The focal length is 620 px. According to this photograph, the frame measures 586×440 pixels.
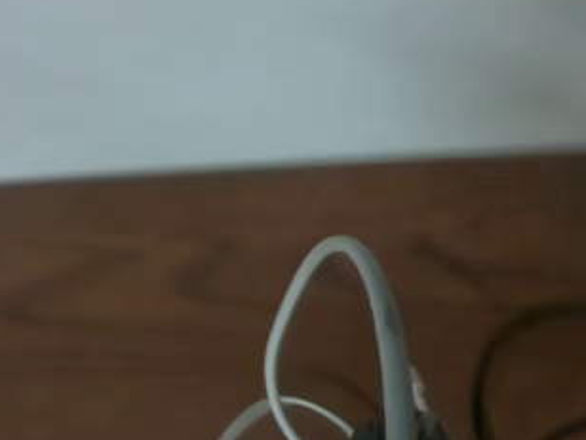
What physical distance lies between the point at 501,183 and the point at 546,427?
6.99 inches

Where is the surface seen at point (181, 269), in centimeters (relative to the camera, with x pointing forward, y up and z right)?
(47.4, -3.8, -8.0)

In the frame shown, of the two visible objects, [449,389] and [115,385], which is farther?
[115,385]

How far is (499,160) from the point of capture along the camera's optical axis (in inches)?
17.91

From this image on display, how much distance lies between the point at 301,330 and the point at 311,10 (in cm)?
21.1

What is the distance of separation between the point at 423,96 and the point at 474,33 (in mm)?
64

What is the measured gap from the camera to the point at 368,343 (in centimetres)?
41.9

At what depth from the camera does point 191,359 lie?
1.453 feet

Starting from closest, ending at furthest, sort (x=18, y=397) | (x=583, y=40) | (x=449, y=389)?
(x=583, y=40) → (x=449, y=389) → (x=18, y=397)

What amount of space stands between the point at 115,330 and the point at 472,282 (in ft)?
0.85

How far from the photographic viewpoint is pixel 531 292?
40.8 cm

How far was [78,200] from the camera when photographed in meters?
0.52

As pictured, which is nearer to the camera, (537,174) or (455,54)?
(455,54)

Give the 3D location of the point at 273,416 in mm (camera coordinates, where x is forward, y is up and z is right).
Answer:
(413, -132, -12)

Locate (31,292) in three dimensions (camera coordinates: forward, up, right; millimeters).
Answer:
(493, -55, -193)

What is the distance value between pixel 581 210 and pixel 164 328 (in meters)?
0.31

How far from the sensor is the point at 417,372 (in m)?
0.40

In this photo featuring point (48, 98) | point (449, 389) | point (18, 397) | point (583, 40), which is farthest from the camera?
point (18, 397)

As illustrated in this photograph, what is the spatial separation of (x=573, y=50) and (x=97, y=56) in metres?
0.28

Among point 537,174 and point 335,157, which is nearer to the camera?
point 537,174

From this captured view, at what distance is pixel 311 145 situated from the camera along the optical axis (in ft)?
1.53

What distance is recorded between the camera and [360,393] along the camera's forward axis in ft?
1.33

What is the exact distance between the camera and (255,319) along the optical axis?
44.5cm
